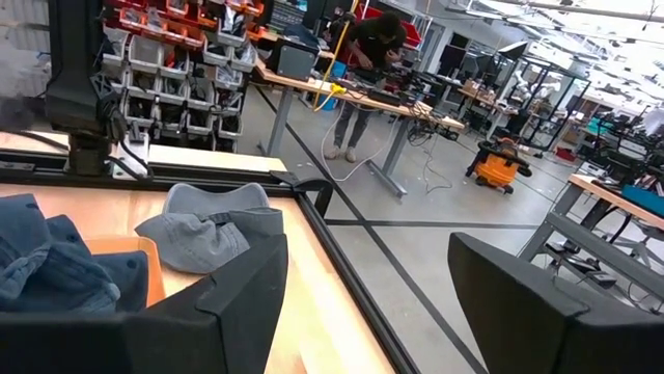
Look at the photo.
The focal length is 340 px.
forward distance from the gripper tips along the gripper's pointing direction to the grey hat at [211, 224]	347 millimetres
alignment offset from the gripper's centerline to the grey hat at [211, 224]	Left: 193 millimetres, down: 168 millimetres
